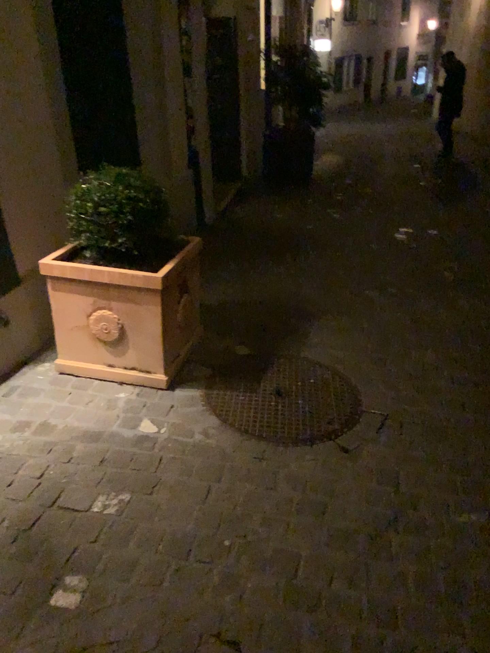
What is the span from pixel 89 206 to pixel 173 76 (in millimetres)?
2221

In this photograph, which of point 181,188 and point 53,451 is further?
point 181,188

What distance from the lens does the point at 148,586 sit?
1.53m

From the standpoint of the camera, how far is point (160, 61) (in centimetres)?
394

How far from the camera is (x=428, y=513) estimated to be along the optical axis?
5.88ft

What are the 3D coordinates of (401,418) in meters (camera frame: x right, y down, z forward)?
(0.66, 0.42, 2.29)

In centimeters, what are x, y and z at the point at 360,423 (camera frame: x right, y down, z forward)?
(49, 44, 226)

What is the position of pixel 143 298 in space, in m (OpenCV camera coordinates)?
(-0.44, -0.09, 2.32)

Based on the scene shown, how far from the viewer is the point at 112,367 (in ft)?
8.05

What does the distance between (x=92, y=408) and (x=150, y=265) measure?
660mm

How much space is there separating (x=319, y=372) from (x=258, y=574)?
1.20 metres

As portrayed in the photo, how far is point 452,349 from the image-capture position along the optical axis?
9.24 ft

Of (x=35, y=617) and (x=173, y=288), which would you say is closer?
(x=35, y=617)

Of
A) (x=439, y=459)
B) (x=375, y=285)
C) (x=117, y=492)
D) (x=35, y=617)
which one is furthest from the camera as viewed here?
(x=375, y=285)

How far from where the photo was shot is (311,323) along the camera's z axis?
3.09m

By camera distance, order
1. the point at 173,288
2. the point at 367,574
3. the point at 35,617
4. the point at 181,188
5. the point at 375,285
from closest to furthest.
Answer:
the point at 35,617 < the point at 367,574 < the point at 173,288 < the point at 375,285 < the point at 181,188

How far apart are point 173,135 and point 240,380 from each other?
2.41 meters

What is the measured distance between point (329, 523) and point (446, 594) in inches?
15.3

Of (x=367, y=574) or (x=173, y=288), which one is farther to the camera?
(x=173, y=288)

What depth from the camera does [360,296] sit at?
3467 mm

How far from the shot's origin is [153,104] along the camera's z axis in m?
4.01

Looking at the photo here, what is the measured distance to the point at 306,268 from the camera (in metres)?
3.97

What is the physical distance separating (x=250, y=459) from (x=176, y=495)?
1.07 feet
